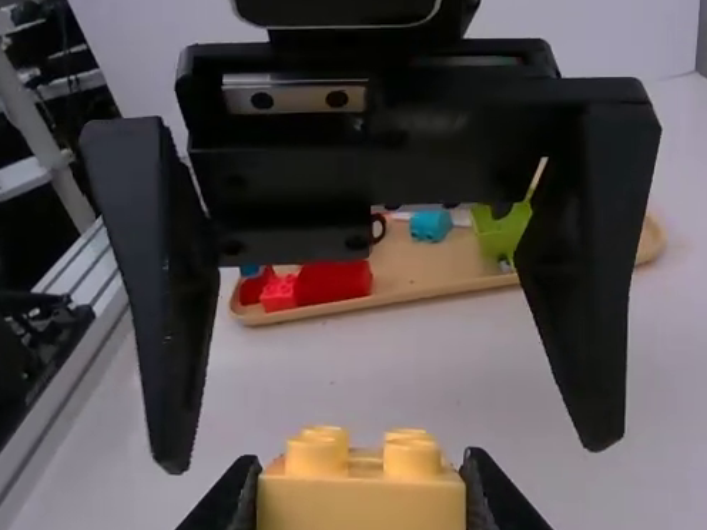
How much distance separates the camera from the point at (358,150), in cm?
15.3
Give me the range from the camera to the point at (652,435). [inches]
12.3
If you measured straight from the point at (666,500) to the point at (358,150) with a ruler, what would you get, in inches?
10.0
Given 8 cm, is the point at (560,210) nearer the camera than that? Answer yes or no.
no
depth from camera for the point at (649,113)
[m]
0.133
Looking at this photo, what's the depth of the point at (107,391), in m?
0.476
